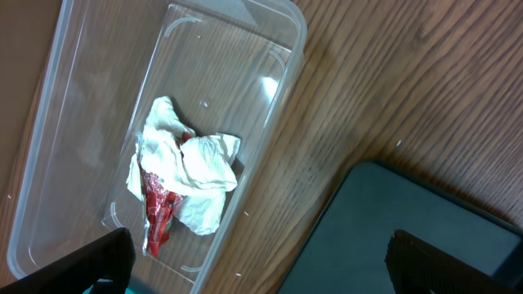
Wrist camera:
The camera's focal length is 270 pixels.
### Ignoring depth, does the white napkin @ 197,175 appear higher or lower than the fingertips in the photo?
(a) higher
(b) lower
a

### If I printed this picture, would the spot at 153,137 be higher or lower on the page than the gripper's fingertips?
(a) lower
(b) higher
b

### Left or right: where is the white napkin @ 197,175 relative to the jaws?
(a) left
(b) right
a

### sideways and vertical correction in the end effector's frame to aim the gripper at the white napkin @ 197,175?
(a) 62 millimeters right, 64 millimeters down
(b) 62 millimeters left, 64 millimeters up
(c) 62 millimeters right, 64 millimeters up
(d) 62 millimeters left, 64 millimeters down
d

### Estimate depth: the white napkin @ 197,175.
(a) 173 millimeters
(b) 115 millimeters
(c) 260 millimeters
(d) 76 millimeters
c

